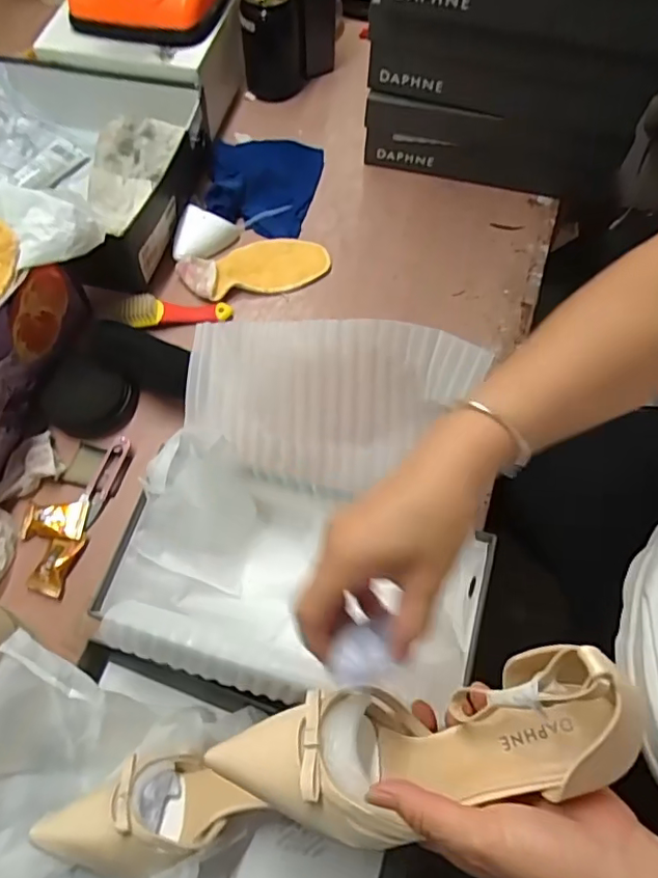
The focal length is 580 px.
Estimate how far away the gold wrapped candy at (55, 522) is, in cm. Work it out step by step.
Edges: (25, 518), (86, 519)
Actual size across the line of sight ~ 6.2 cm
Apparent size = sqrt((86 - 25)**2 + (519 - 518)**2) = 61 px
Depth = focal length * actual size / apparent size = 580 * 6.2 / 61 = 59.0 cm
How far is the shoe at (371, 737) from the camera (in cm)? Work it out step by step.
Edges: (212, 771), (636, 690)
Actual size across the line of sight ~ 24.2 cm
Apparent size = sqrt((636 - 212)**2 + (771 - 690)**2) = 432 px
Depth = focal length * actual size / apparent size = 580 * 24.2 / 432 = 32.5 cm
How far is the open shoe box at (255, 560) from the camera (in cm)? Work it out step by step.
Edges: (127, 542), (469, 656)
Actual size across the line of sight ~ 30.1 cm
Apparent size = sqrt((469 - 127)**2 + (656 - 542)**2) = 360 px
Depth = focal length * actual size / apparent size = 580 * 30.1 / 360 = 48.5 cm
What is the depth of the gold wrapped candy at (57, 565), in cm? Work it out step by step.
Edges: (84, 537), (55, 600)
Actual size across the line of sight ~ 6.8 cm
Apparent size = sqrt((84 - 55)**2 + (600 - 537)**2) = 69 px
Depth = focal length * actual size / apparent size = 580 * 6.8 / 69 = 57.2 cm
